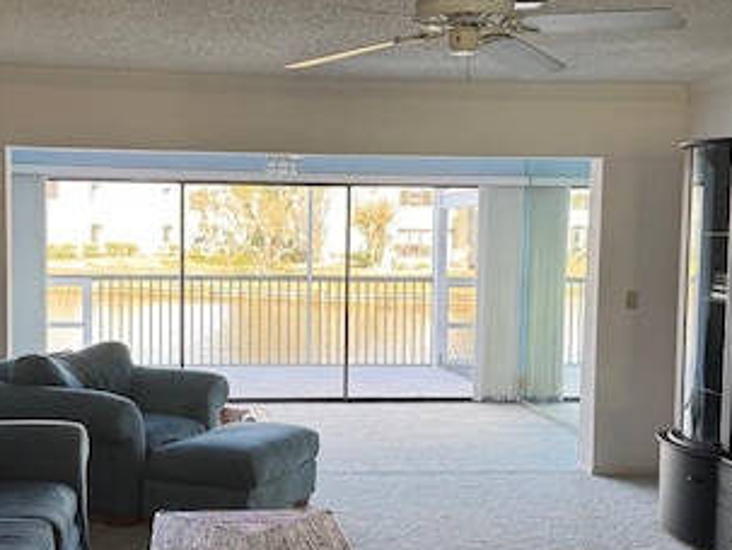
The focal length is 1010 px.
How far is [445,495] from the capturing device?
5.55 metres

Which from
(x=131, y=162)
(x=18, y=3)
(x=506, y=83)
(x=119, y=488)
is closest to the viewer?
(x=18, y=3)

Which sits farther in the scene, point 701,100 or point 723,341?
point 701,100

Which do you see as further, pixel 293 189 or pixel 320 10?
pixel 293 189

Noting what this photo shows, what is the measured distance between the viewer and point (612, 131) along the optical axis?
20.1ft

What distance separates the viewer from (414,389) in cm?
896

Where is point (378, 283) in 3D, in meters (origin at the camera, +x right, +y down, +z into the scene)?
(0.10, 0.08, 9.42)

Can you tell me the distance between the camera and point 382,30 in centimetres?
443

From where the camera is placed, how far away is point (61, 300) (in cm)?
876

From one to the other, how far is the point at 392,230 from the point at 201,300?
1.87m

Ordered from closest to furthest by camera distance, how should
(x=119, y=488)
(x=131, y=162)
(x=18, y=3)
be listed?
(x=18, y=3)
(x=119, y=488)
(x=131, y=162)

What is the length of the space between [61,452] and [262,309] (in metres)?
5.33

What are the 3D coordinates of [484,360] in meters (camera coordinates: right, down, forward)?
(1.02, 0.75, 8.88)

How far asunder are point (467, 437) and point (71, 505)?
13.0ft

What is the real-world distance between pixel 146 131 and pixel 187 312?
12.0 ft

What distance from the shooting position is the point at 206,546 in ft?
11.0

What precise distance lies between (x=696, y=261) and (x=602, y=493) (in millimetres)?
1516

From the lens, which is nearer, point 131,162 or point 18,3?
point 18,3

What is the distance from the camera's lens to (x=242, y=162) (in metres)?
8.38

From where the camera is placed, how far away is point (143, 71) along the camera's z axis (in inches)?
218

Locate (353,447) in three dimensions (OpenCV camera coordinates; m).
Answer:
(-0.09, 1.16, 6.77)

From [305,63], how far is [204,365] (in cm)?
585

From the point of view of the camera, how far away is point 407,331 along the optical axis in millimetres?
9597
